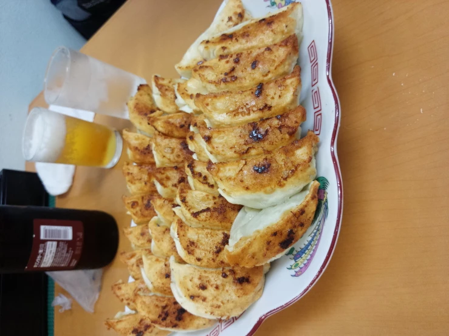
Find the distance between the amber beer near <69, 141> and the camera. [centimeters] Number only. 53.0
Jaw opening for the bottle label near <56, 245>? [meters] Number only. 0.068
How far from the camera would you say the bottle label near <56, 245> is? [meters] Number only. 0.478
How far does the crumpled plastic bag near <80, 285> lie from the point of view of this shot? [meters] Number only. 0.550
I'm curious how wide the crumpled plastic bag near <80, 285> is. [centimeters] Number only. 7.1
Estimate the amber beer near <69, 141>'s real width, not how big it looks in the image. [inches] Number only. 2.2
